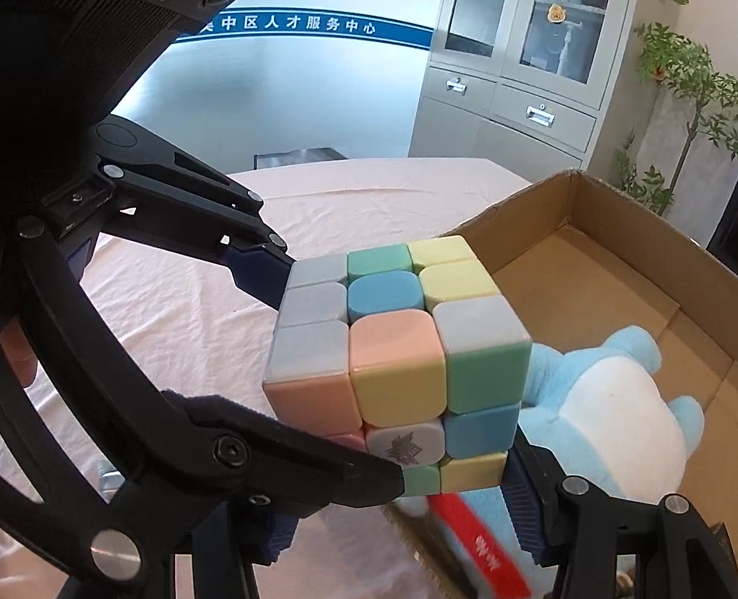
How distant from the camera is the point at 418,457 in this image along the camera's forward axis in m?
0.089

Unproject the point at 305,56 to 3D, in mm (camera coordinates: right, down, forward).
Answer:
(-255, -908, 1129)

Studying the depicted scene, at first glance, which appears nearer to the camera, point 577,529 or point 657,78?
point 577,529

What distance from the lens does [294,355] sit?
0.078m

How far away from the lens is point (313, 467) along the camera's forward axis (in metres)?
0.071

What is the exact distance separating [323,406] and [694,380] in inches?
12.16

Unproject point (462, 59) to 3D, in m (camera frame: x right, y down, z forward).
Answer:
(0.327, -0.912, 1.120)

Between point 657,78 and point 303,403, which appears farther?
point 657,78

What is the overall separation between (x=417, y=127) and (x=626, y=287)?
133.0cm

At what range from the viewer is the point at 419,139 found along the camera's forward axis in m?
1.430

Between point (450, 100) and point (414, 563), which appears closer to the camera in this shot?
point (414, 563)

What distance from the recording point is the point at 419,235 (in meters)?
0.535

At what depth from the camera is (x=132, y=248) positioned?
0.436 metres

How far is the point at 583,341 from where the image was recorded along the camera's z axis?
27.4 cm

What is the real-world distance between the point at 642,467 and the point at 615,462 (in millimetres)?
19

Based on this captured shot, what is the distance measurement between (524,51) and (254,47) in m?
0.921

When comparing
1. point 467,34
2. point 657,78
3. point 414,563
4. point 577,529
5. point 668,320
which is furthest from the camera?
point 467,34

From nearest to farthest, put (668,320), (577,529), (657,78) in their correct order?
(577,529), (668,320), (657,78)

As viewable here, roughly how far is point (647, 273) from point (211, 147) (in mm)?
1457

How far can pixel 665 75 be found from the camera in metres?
0.698

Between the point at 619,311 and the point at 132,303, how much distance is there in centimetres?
50.8

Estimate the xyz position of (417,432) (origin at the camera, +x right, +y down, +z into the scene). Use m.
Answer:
(0.011, 0.032, 0.082)

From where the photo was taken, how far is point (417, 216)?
0.587 metres
